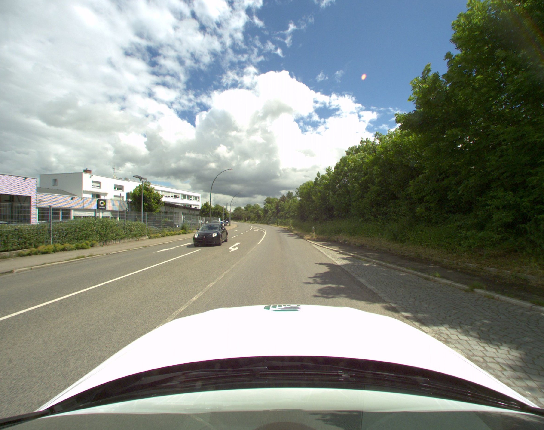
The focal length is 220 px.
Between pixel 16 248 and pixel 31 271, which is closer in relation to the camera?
pixel 31 271

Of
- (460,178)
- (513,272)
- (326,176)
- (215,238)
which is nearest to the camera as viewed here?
(513,272)

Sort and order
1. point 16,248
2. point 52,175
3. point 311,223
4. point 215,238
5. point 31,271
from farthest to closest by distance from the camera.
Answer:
point 52,175, point 311,223, point 215,238, point 16,248, point 31,271

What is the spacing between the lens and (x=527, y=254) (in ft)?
20.5

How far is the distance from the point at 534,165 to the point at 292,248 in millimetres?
9402

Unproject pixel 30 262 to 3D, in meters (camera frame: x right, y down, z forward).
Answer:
(-8.93, 1.76, 8.58)

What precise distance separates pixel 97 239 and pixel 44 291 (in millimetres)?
9452

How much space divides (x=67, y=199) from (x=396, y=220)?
4024 centimetres

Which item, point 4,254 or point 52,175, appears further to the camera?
point 52,175

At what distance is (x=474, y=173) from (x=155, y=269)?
466 inches

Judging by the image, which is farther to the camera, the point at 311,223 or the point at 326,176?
the point at 311,223

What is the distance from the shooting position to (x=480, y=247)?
7.27 metres

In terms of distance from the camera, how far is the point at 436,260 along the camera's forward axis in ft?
26.1

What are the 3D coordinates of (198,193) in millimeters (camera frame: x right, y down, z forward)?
(-25873, -7376, 80193)

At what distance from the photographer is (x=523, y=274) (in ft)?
18.0

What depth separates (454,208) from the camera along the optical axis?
30.6 ft

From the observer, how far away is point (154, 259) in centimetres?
942

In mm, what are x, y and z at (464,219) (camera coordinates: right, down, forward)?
(7007, 148, 7892)

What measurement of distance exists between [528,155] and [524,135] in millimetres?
1220

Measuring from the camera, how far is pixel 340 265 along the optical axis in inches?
298

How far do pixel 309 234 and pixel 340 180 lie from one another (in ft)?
20.8

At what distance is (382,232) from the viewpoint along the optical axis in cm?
1309

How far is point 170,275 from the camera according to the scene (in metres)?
6.48
